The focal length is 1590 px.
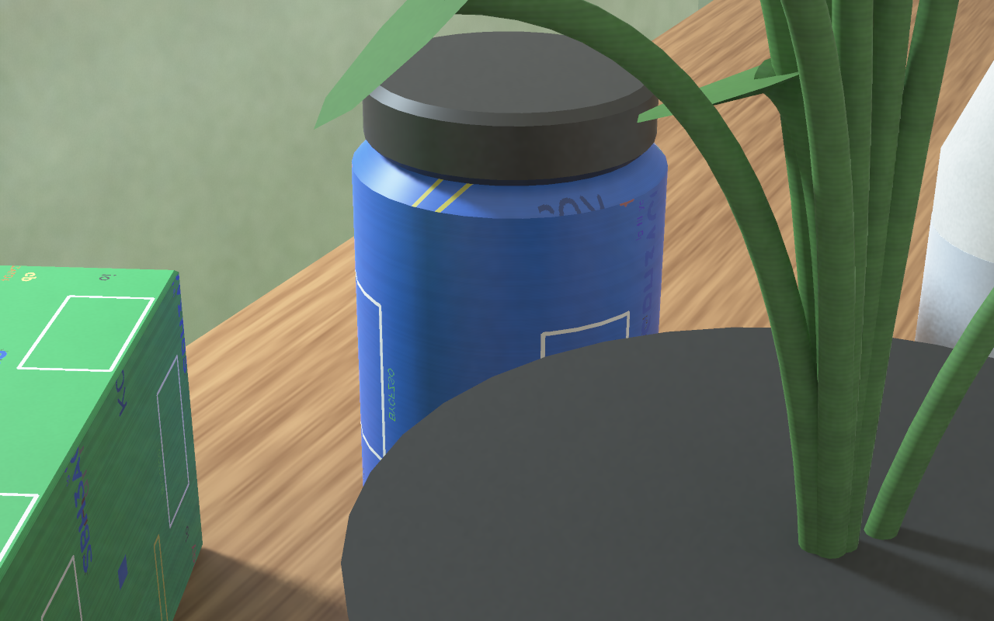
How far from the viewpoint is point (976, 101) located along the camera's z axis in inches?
12.67

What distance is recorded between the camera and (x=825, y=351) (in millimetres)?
176

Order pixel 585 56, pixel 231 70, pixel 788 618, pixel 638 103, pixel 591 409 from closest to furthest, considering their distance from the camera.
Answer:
pixel 788 618, pixel 591 409, pixel 638 103, pixel 585 56, pixel 231 70

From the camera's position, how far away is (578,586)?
0.184 m

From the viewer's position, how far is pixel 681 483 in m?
0.205

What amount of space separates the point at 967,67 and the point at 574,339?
0.483 m

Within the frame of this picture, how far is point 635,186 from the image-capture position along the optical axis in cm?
32.2

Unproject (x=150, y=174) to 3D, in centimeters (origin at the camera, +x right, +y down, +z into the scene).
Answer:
(-17.7, -7.0, 81.0)

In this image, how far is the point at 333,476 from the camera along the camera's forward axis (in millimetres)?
411

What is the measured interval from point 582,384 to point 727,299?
11.37 inches

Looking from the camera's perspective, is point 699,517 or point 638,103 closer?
point 699,517

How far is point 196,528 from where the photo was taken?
1.229 feet

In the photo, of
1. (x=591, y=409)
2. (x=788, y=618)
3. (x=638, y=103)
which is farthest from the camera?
(x=638, y=103)

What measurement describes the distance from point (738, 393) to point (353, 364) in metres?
0.253

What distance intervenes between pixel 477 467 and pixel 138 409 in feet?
0.435

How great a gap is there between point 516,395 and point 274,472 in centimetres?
19.9

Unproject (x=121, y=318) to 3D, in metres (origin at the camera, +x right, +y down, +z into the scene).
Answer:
(-0.077, 0.002, 0.327)

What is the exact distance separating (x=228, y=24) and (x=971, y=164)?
1.940 feet

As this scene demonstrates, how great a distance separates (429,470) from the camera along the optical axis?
207 mm

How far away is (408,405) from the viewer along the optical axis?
336mm

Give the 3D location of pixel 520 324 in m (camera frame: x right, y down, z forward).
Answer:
(0.005, 0.003, 0.320)

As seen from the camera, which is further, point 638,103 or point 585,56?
point 585,56
